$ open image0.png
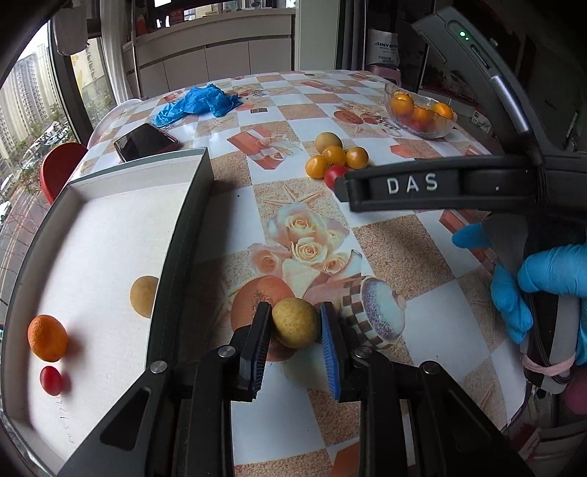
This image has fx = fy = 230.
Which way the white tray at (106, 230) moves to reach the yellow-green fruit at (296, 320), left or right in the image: right.
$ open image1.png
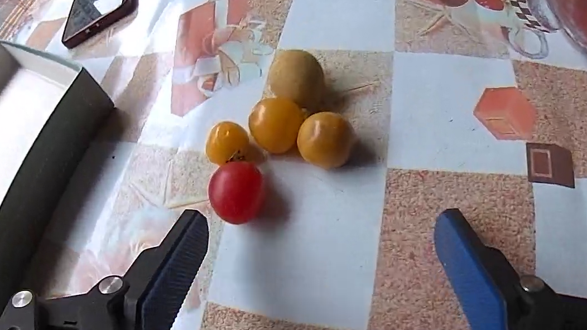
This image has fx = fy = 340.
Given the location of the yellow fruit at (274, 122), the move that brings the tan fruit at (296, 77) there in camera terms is 8 millimetres left, 19 millimetres down and 6 millimetres back.
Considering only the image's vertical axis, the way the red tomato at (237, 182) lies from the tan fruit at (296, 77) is down.
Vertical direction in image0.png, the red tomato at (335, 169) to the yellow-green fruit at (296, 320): down.
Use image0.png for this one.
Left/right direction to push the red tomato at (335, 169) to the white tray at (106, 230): left.
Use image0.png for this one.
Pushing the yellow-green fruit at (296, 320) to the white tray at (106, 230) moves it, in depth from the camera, farther
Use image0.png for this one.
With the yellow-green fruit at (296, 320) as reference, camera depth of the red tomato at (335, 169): farther.
